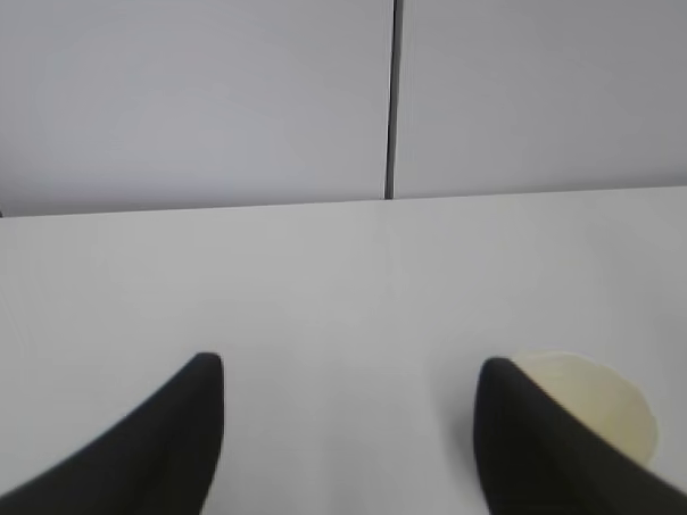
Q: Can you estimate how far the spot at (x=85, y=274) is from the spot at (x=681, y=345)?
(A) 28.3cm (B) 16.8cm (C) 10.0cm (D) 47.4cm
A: (D) 47.4cm
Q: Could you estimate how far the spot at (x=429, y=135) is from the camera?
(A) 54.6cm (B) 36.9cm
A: (A) 54.6cm
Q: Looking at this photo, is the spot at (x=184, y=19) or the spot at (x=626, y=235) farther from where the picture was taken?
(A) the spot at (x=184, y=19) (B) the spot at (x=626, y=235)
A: (B) the spot at (x=626, y=235)
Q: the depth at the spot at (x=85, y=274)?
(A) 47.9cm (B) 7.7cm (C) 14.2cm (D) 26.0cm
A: (A) 47.9cm
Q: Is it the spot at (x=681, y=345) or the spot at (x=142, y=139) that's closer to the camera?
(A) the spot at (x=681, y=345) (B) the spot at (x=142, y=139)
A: (A) the spot at (x=681, y=345)
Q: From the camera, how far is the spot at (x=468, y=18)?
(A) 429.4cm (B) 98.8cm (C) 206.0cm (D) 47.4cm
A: (D) 47.4cm
